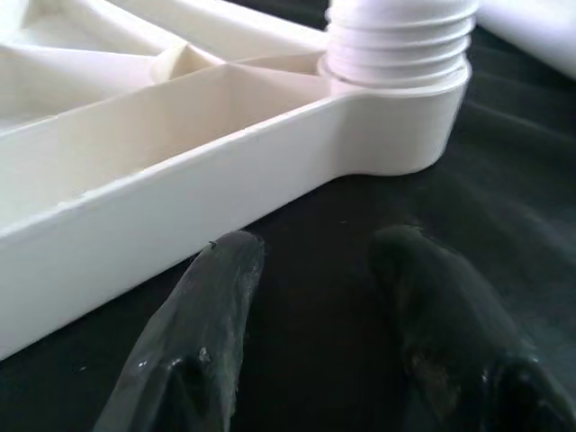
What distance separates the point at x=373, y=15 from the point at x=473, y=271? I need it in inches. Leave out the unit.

3

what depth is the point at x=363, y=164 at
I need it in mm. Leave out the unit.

143

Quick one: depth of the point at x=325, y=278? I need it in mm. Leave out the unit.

102

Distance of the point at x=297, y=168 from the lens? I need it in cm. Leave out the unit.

12

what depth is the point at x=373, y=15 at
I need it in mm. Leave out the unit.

109

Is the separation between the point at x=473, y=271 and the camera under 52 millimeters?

No

